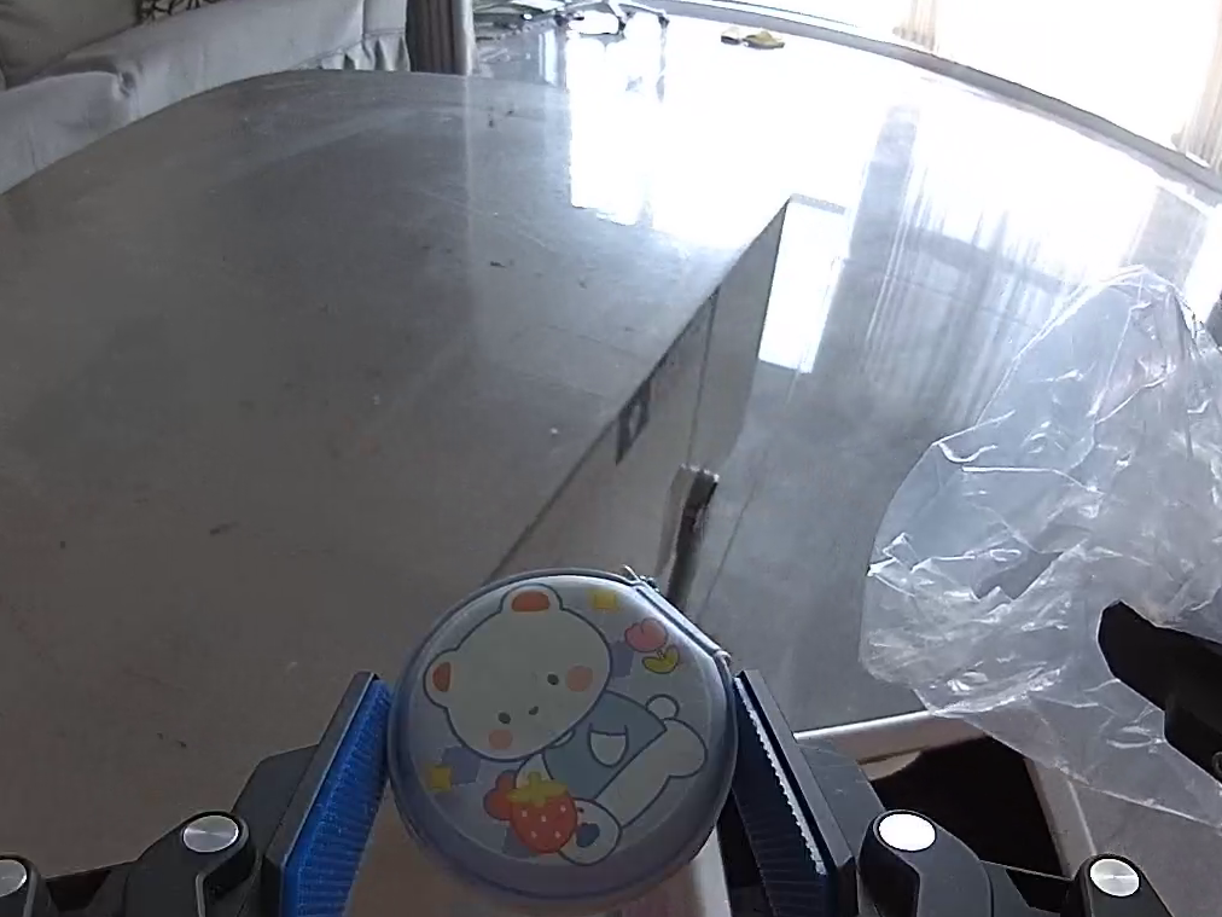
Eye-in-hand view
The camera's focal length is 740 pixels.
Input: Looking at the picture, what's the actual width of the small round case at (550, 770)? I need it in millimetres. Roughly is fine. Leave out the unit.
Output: 51
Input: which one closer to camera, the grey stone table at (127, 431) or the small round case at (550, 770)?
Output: small round case
